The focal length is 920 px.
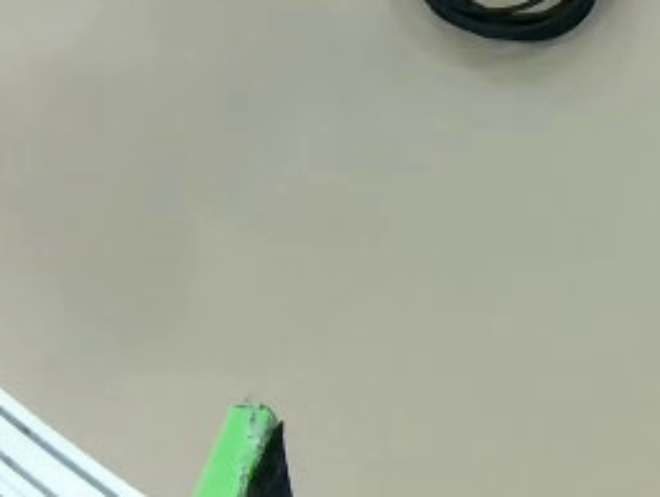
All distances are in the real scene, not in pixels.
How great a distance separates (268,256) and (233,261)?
2.2 cm

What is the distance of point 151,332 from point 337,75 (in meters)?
0.192

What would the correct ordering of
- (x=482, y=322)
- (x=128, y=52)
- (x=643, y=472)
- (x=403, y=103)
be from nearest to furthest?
(x=643, y=472)
(x=482, y=322)
(x=403, y=103)
(x=128, y=52)

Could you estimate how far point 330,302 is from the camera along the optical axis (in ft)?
1.741

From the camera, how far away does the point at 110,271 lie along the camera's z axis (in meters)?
0.562

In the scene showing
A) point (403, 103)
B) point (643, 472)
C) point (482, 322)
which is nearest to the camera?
point (643, 472)

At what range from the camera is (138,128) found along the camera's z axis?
58.2 cm

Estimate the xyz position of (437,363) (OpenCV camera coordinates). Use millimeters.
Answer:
(58, 64, 510)

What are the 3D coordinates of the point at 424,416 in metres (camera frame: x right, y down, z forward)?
(0.050, 0.093, 0.504)

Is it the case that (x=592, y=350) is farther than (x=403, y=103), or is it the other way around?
(x=403, y=103)

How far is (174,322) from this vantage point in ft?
1.792

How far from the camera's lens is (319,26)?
0.575 metres

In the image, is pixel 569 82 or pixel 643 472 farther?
pixel 569 82

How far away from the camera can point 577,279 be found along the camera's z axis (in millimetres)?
506

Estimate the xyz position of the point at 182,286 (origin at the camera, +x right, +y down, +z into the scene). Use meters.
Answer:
(-0.089, 0.023, 0.550)

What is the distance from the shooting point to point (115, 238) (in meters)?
0.567

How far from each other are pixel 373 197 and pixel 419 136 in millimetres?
46

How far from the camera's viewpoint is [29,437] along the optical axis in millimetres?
701

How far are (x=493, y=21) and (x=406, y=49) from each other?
58 mm

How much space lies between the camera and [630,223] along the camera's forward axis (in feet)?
1.664

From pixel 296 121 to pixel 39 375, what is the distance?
22.4 centimetres

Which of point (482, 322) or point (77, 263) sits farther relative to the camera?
point (77, 263)

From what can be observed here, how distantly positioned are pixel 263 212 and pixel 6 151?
0.623ft
